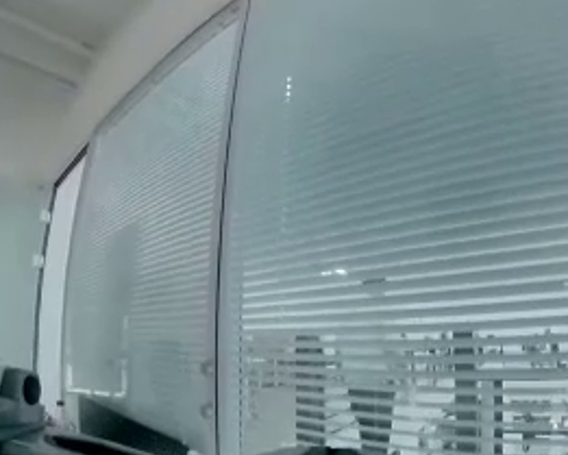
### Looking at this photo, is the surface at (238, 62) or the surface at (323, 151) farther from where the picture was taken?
The surface at (238, 62)

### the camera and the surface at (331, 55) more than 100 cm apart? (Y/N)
N

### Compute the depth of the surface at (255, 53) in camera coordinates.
80.7 cm

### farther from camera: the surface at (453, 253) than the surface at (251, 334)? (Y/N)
N

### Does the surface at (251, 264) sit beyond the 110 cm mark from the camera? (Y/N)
N

